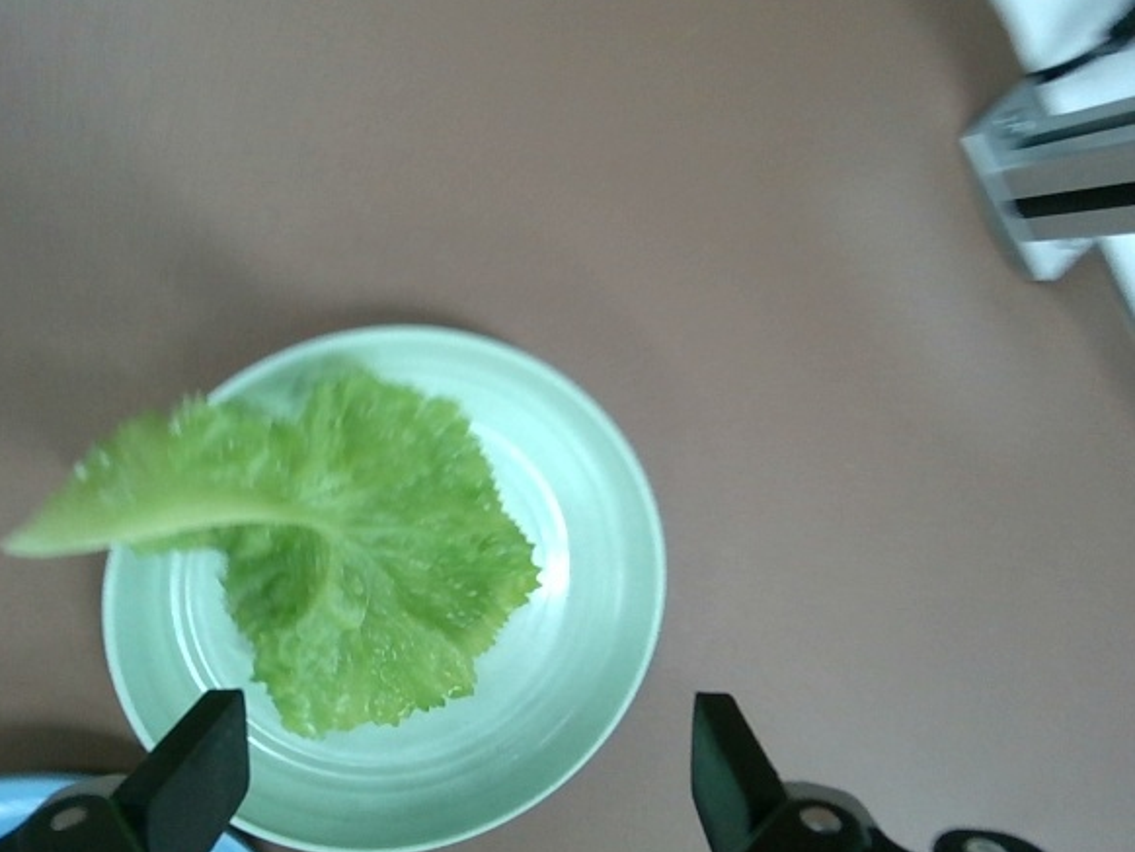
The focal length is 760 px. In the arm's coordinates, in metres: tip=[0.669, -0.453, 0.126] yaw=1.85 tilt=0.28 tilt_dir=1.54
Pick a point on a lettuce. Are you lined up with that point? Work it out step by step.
Lettuce: pixel (379, 566)
Going straight down, the gripper lands at: (404, 571)
Gap right in the picture ~ -0.010 m
Gap up in the picture ~ 0.003 m
Picture right, in the arm's axes = (cos(yaw), sin(yaw)) = (cos(1.85), sin(1.85)) = (-0.276, 0.961)
Picture up, in the arm's axes = (-sin(yaw), cos(yaw)) = (-0.961, -0.276)
Move = gap right * picture right + gap up * picture up = -0.010 * (-0.276, 0.961) + 0.003 * (-0.961, -0.276) = (0.000, -0.010) m
Target = tip + move = (0.669, -0.453) + (0.000, -0.010) = (0.669, -0.463) m
Length of the move = sqrt(0.000**2 + (-0.010)**2) = 0.010 m
Lined up (within 0.02 m)? 0.010 < 0.02, so yes
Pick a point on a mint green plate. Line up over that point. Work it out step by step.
Mint green plate: pixel (435, 780)
Going straight down, the gripper lands at: (404, 571)
Gap right in the picture ~ 0.009 m
Gap up in the picture ~ -0.091 m
Picture right, in the arm's axes = (cos(yaw), sin(yaw)) = (cos(1.85), sin(1.85)) = (-0.276, 0.961)
Picture up, in the arm's axes = (-sin(yaw), cos(yaw)) = (-0.961, -0.276)
Move = gap right * picture right + gap up * picture up = 0.009 * (-0.276, 0.961) + (-0.091) * (-0.961, -0.276) = (0.085, 0.034) m
Target = tip + move = (0.669, -0.453) + (0.085, 0.034) = (0.754, -0.419) m
Length of the move = sqrt(0.085**2 + 0.034**2) = 0.092 m
Lined up before moving (within 0.02 m)? 0.092 >= 0.02, so no
